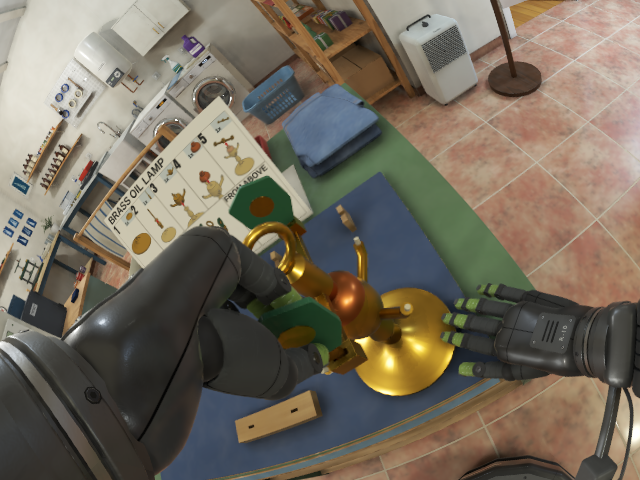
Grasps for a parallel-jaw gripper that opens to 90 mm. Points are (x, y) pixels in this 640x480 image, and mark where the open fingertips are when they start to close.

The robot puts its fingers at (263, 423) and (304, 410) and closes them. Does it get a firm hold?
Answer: No

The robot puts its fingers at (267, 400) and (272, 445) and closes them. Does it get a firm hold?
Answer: Yes

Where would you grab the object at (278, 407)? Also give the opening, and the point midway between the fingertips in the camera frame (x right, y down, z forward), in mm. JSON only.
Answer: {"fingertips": [[273, 401], [281, 438]], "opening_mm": 63, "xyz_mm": [-66, 278, 439]}

